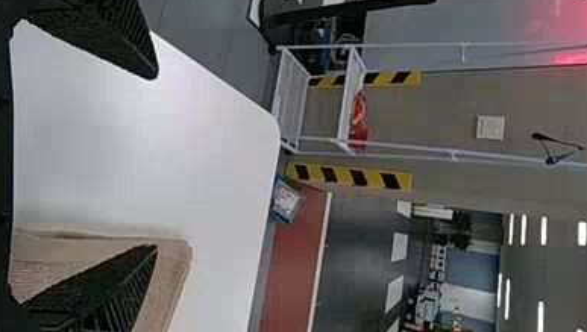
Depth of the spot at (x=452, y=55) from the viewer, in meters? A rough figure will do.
1.82 m.
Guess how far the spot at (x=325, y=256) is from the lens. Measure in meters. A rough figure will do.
3.13 m.
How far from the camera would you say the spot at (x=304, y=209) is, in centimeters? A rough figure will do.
257 cm.
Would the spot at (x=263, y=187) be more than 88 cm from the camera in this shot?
No.
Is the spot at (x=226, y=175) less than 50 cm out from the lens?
Yes.
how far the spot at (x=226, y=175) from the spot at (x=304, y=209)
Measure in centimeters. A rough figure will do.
220 cm.
